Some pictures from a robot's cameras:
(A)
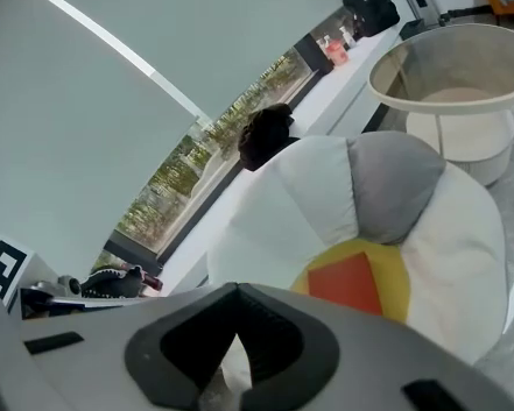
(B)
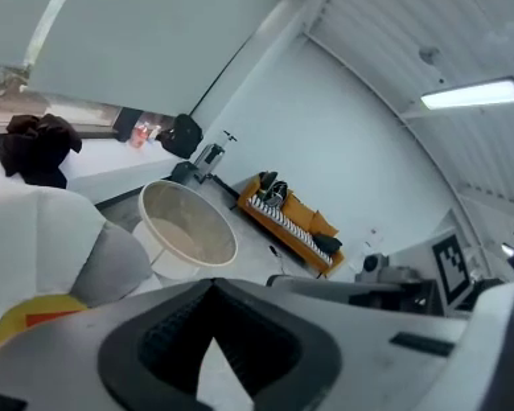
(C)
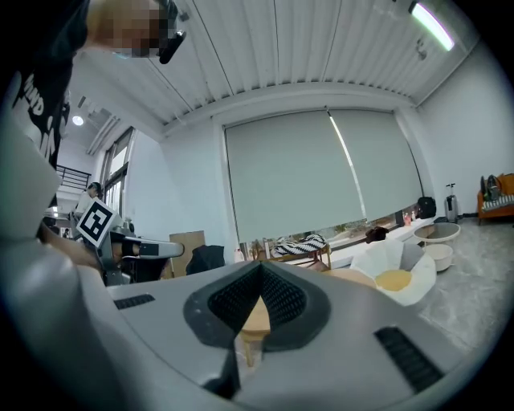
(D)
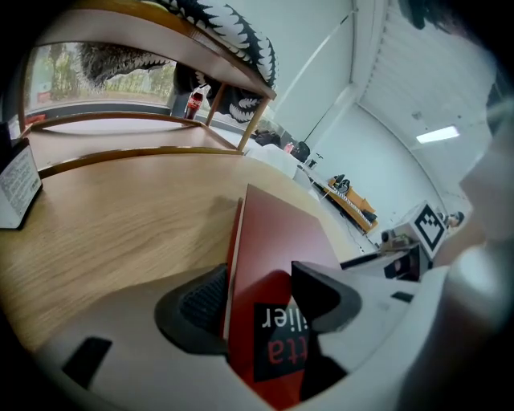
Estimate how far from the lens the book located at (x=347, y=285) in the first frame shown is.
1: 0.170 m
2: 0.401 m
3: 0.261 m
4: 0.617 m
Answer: 2
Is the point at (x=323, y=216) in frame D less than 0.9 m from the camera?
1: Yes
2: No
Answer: 1
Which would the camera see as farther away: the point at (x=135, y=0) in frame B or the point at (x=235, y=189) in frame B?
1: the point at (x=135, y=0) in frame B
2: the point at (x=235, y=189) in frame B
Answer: 2
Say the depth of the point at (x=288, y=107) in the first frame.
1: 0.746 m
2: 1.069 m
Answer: 1
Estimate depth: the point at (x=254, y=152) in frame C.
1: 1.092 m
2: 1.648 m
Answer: 2
